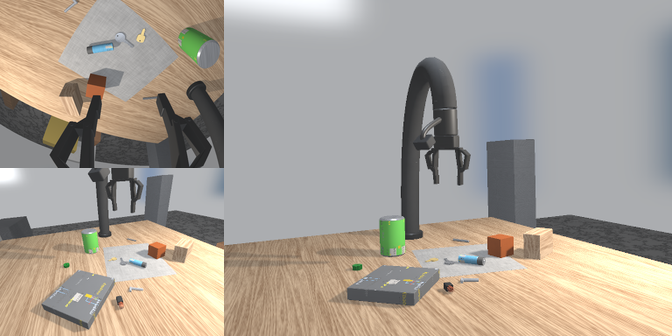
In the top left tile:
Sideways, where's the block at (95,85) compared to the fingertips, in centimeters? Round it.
left 8 centimeters
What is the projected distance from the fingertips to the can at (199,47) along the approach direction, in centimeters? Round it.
11 centimeters
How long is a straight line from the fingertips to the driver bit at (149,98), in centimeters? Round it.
31 centimeters
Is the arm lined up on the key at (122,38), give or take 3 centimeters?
yes
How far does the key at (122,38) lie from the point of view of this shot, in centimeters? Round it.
30 centimeters
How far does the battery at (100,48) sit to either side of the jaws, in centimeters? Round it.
left 6 centimeters
